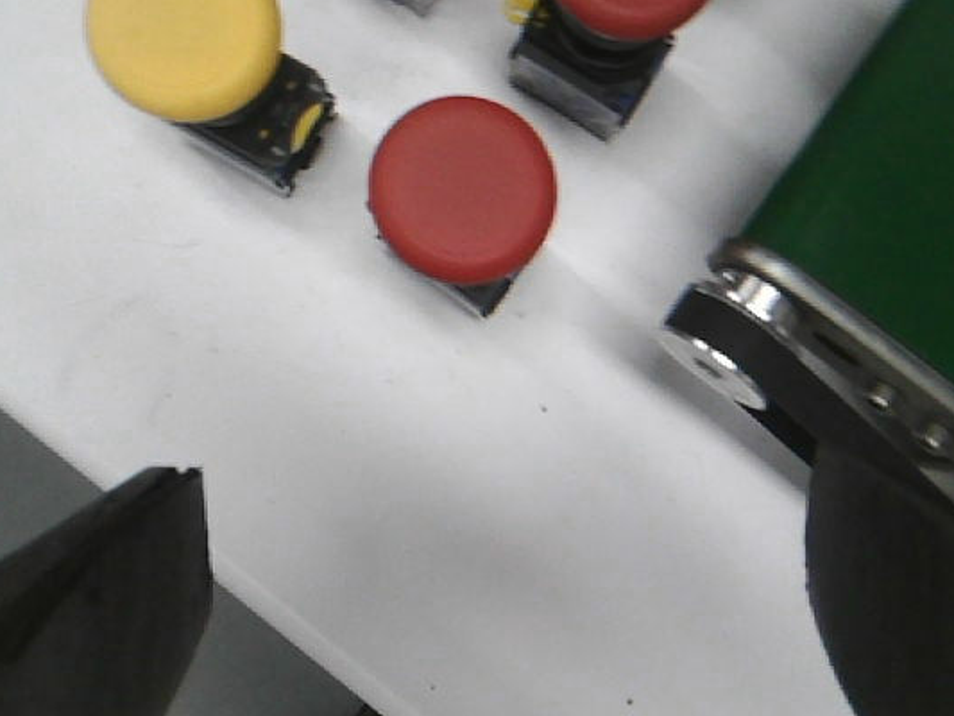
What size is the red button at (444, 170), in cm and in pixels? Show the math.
Real span ≈ 3.8 cm
Opposite edges: (397, 123), (531, 257)
Apparent span = √((531 - 397)² + (257 - 123)²) = 190 px
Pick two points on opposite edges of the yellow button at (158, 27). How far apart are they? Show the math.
Real span ≈ 3.7 cm
Opposite edges: (86, 27), (280, 27)
Apparent span = 280 - 86 = 194 px
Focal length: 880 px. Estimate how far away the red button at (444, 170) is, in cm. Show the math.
Distance = focal length · real span / apparent span = 880 · 3.8 / 190 = 17.6 cm
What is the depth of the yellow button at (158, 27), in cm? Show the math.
Distance = focal length · real span / apparent span = 880 · 3.7 / 194 = 16.8 cm
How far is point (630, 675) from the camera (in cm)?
24.3
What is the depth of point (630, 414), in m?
0.249
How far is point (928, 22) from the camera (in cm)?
19.1
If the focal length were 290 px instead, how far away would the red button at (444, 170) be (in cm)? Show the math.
Distance = focal length · real span / apparent span = 290 · 3.8 / 190 = 5.8 cm
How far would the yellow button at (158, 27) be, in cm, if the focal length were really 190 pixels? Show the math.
Distance = focal length · real span / apparent span = 190 · 3.7 / 194 = 3.6 cm
